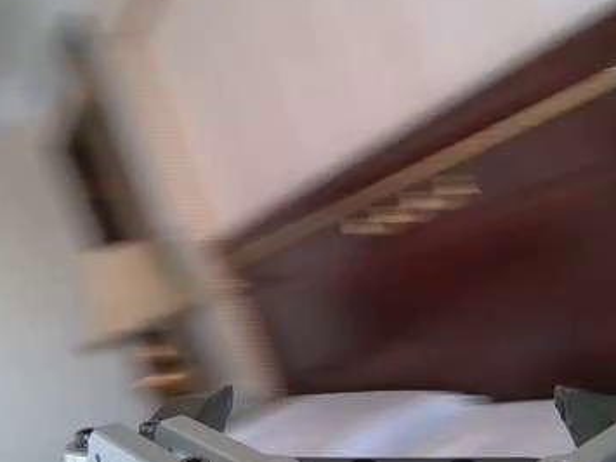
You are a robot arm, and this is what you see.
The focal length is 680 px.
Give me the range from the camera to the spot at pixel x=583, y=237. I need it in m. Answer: 1.08 m
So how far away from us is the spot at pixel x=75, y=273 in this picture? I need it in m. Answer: 3.81 m
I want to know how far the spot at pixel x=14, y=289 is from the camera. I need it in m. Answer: 3.60 m
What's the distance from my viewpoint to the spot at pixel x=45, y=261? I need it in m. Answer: 3.72 m
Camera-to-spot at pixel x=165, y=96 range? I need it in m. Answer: 2.45 m
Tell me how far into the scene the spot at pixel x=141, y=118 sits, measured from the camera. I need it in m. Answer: 2.46 m
